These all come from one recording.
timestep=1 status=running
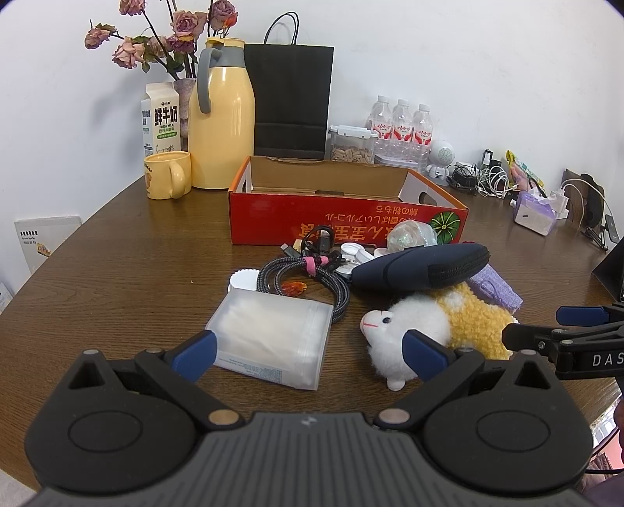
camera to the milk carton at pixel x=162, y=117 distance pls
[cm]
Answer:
It's 53.2 cm away.
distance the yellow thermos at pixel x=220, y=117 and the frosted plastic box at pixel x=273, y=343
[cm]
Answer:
That's roughly 46.2 cm.
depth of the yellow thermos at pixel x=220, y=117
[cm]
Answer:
The depth is 48.4 cm.
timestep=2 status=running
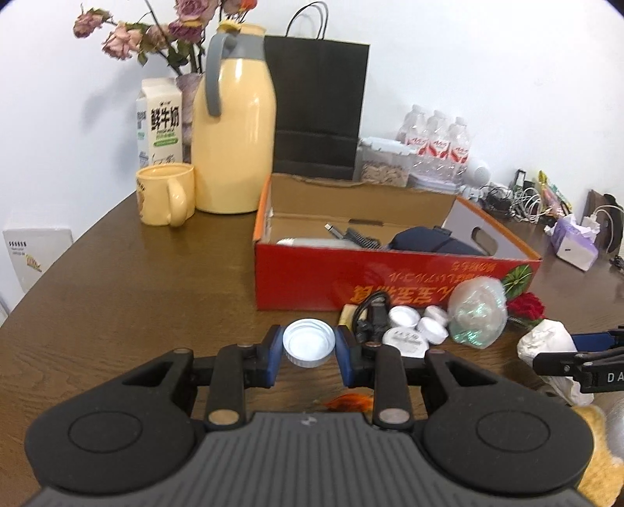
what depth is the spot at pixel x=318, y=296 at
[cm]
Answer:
Somewhere near 26.1 cm.
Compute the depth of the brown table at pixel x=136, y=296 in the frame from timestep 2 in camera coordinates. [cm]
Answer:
Maybe 26.0 cm.
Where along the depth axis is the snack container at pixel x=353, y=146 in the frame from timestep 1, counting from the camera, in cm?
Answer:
The camera is 66.1 cm from the snack container at pixel x=353, y=146 in the frame from timestep 1.
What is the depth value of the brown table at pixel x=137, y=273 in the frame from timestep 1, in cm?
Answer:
That's 29.8 cm.
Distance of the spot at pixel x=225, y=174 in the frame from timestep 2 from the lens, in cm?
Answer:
The spot at pixel x=225, y=174 in the frame from timestep 2 sits about 42.2 cm away.
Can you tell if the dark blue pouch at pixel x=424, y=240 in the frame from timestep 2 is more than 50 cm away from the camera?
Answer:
nope
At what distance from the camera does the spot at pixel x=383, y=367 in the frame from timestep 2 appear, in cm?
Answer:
That's 8.8 cm.
